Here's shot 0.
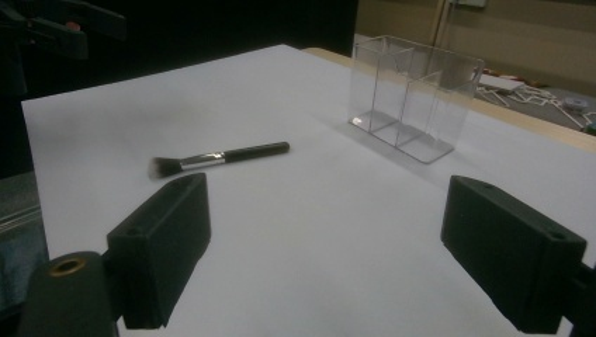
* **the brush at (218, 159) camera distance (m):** 0.334
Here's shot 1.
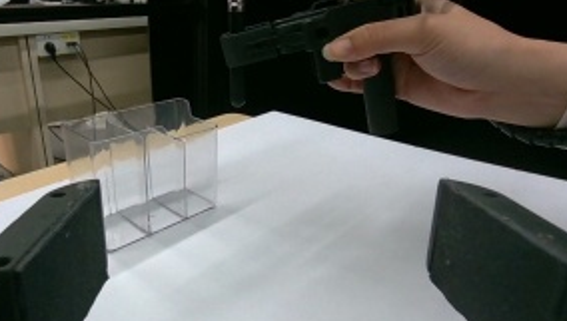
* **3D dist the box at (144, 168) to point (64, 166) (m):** 0.266
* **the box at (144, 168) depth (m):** 0.346
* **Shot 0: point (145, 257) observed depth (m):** 0.061
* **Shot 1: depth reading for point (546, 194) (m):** 0.533
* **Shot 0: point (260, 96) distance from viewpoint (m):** 0.478
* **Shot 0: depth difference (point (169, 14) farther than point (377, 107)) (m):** 0.569
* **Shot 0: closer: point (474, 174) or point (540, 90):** point (474, 174)
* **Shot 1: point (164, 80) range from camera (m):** 1.317
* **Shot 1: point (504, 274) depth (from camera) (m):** 0.080
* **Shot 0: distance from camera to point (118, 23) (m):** 0.330
